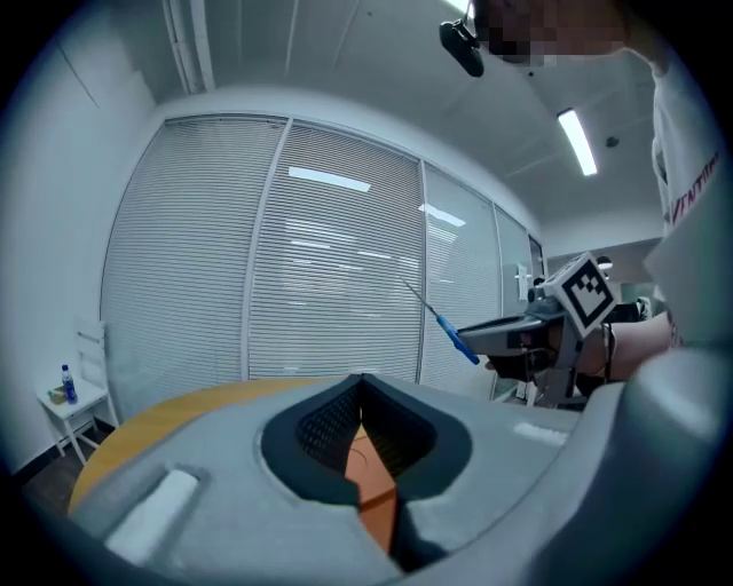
Need depth of pixel (207,288) from the camera.

around 0.709 meters

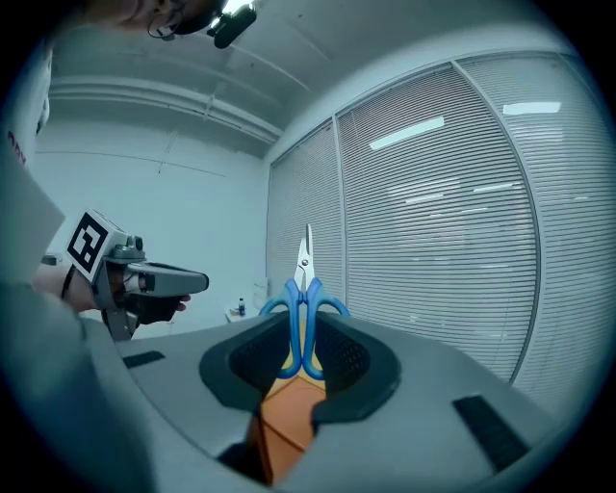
Need depth of pixel (249,219) from the camera.

around 1.882 meters

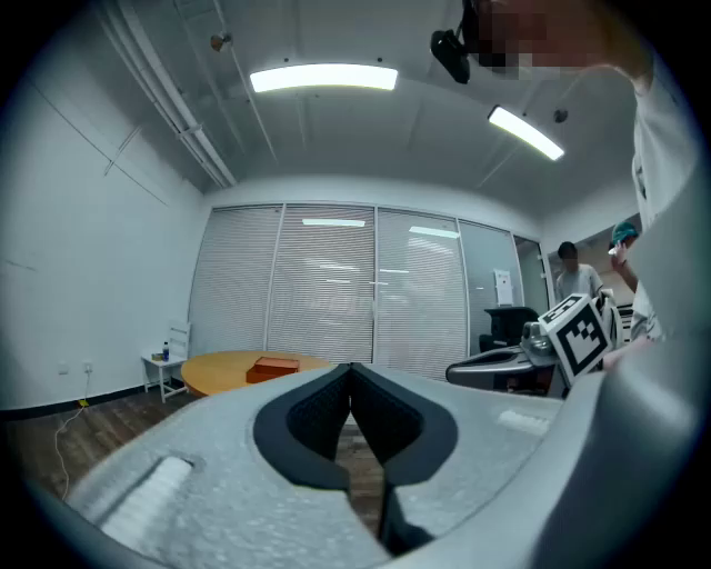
Need depth of pixel (507,271) from the camera.

around 1.895 meters

